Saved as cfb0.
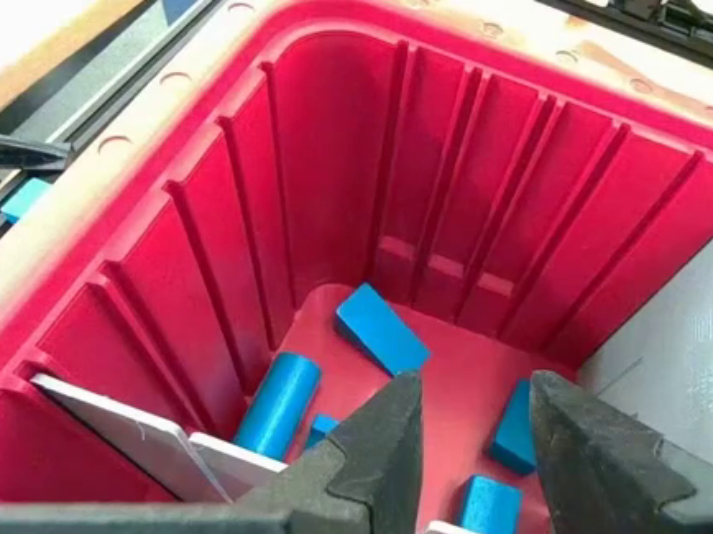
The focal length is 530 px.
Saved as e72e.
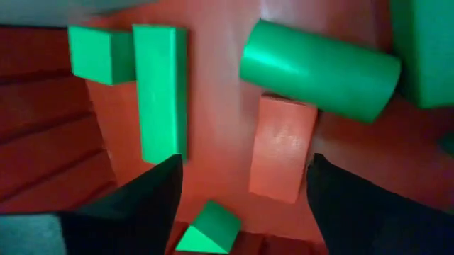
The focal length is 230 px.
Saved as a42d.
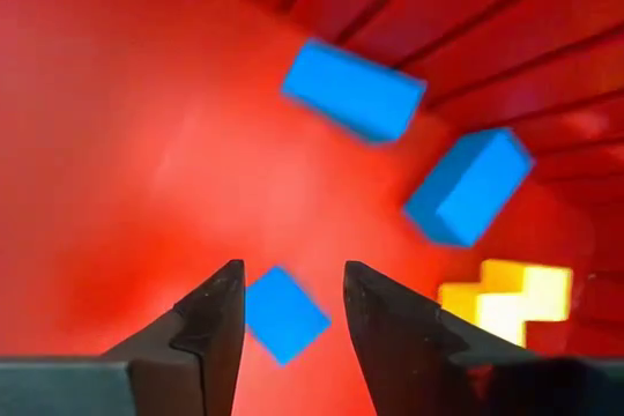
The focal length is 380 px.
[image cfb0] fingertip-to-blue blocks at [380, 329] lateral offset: Left by 0.043 m
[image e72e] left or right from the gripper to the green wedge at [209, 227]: Left
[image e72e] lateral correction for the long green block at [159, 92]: Left
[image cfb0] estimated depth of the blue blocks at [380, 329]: 0.351 m
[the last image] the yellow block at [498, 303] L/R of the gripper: Right
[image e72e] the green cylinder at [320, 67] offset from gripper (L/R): Right by 0.028 m
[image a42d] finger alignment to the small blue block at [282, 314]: Left by 0.000 m, down by 0.050 m
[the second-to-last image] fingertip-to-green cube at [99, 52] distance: 0.112 m
